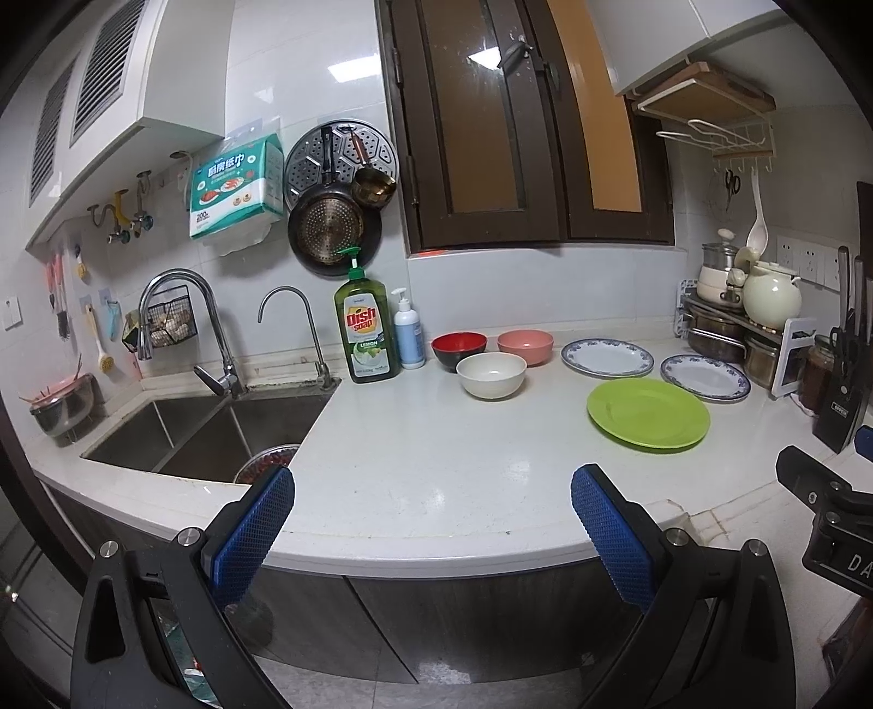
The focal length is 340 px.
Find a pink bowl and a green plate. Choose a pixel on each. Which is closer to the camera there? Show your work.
Pink bowl: at (538, 348), depth ≈ 66.7 cm
Green plate: at (644, 412), depth ≈ 47.5 cm
Depths: 47.5 < 66.7
Closer to the camera: green plate
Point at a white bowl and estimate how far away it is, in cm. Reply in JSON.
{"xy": [483, 370], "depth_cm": 65.2}
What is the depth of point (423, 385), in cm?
68.4
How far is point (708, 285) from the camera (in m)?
0.586
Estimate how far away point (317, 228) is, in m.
0.669
